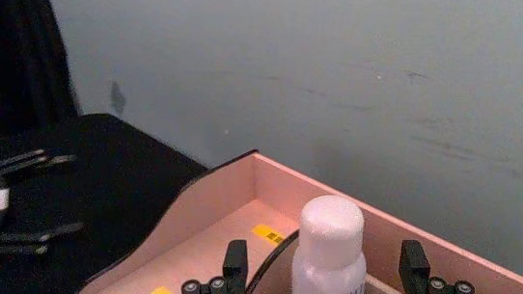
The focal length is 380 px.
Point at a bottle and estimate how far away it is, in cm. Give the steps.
Pixel: (328, 271)
Opposite edges: (292, 263), (366, 263)
Size in pixels = 366 - 292 = 74 px
Physical size ≈ 4.2 cm
Distance = focal length × physical size / size in pixels = 380 × 4.2 / 74 = 21.6 cm
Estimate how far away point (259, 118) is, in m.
0.502
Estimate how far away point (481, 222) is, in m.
0.347
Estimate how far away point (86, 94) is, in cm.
86.7
